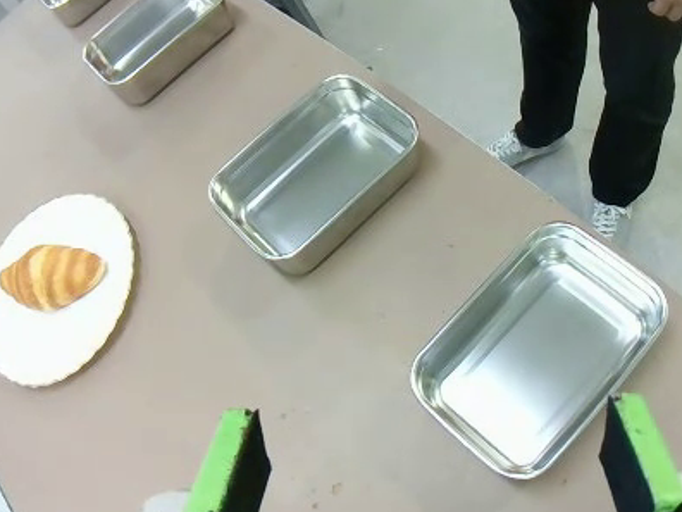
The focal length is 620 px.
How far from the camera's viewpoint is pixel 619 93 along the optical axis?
1.059 metres

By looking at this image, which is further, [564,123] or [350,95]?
[564,123]

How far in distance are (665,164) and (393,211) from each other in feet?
3.969

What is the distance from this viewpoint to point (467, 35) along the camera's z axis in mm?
1850

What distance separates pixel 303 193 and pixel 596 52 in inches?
57.32

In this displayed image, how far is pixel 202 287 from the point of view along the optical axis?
595 millimetres

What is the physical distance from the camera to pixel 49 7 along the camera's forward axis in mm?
819

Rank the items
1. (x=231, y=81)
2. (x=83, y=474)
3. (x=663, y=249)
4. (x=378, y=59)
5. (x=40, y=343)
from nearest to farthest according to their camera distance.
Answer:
(x=83, y=474) → (x=40, y=343) → (x=231, y=81) → (x=663, y=249) → (x=378, y=59)

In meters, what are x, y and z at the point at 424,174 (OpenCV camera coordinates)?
(0.079, -0.077, 0.583)

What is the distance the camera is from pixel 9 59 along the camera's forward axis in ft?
2.873

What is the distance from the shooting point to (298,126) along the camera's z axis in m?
0.608

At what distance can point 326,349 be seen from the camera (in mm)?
536

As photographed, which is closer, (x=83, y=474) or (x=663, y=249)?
(x=83, y=474)

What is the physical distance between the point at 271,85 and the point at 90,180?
0.796 ft

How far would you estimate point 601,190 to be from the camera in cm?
136.3

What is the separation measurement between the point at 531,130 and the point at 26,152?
115.3 centimetres

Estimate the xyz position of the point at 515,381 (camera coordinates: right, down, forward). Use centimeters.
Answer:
(13.9, 10.2, 48.0)

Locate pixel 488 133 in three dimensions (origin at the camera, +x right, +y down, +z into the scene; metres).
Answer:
(0.407, -0.341, 1.677)

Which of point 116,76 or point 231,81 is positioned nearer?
point 231,81

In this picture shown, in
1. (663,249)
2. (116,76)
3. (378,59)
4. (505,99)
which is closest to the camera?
(116,76)

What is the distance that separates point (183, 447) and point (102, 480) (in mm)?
95

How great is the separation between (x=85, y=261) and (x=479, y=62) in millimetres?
1476

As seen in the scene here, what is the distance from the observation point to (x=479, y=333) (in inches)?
19.53
